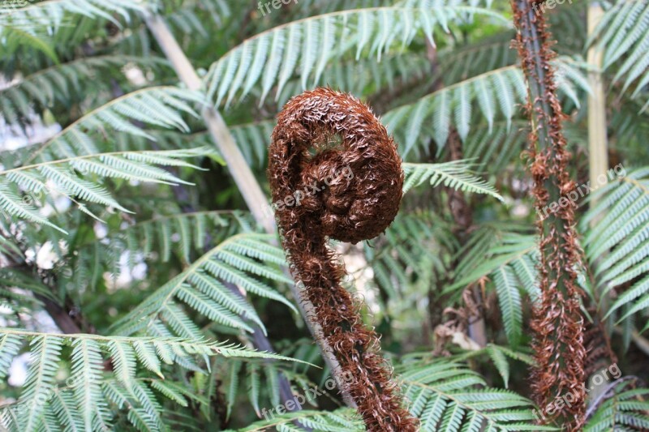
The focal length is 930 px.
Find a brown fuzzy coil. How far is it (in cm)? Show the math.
Position in the image: (338, 222)
Edge pixels: (316, 88), (370, 429)
Apparent size = √((370 - 316)² + (429 - 88)²) = 345 px
True size ≈ 25.0 cm
Distance = focal length × true size / apparent size = 930 × 25.0 / 345 = 67.4 cm
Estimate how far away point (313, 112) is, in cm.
66.8
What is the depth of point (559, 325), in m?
0.744
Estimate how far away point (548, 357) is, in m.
0.752
